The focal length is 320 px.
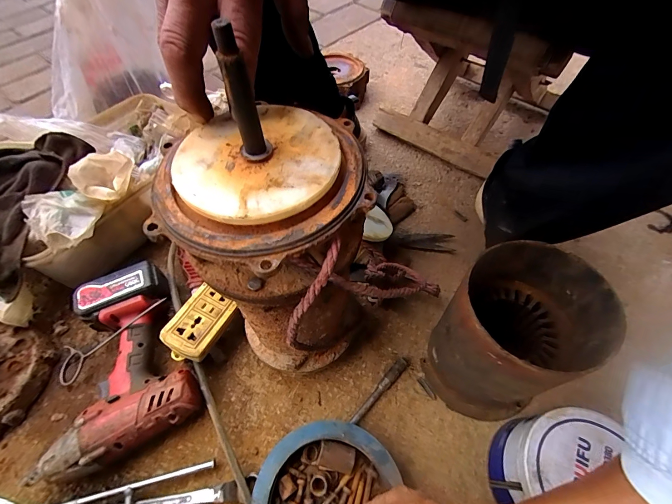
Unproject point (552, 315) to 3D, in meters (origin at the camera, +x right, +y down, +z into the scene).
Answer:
(0.230, 0.068, 0.344)

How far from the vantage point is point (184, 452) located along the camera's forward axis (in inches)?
15.18

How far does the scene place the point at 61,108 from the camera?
0.668 meters

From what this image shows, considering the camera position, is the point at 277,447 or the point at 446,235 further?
the point at 446,235

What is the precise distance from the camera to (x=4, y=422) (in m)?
0.397

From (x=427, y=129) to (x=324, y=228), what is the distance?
537 mm

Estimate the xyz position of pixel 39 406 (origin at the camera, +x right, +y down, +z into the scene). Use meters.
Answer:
(-0.383, 0.200, 0.418)

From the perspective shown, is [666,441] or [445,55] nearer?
[666,441]

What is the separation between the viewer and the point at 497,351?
265 mm

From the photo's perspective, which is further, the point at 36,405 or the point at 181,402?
the point at 36,405

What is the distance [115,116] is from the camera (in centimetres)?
63.6

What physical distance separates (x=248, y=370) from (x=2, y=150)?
0.509 meters

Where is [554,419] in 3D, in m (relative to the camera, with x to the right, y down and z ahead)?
(0.213, 0.163, 0.315)

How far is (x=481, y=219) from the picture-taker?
0.564 metres

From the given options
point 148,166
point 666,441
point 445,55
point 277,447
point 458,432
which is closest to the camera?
point 666,441

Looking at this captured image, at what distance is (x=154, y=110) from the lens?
63.4 centimetres

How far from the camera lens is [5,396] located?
0.398 meters

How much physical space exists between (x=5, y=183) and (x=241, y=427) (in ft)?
1.548

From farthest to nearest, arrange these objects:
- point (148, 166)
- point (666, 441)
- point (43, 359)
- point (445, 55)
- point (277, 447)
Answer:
point (445, 55), point (148, 166), point (43, 359), point (277, 447), point (666, 441)

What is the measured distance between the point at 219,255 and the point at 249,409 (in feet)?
0.987

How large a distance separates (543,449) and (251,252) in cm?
32.2

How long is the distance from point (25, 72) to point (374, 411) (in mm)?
1371

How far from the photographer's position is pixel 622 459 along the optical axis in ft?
0.614
